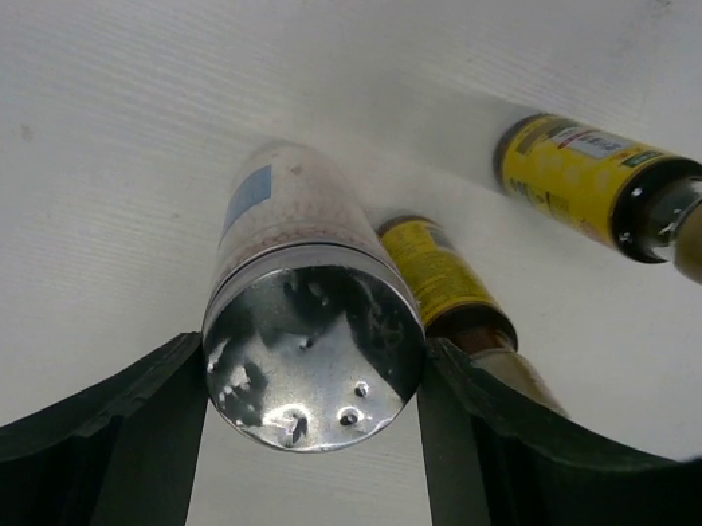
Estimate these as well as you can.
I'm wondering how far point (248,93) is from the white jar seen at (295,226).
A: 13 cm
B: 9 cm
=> A
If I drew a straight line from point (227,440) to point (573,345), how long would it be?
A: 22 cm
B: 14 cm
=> A
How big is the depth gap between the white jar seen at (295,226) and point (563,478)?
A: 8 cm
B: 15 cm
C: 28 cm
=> A
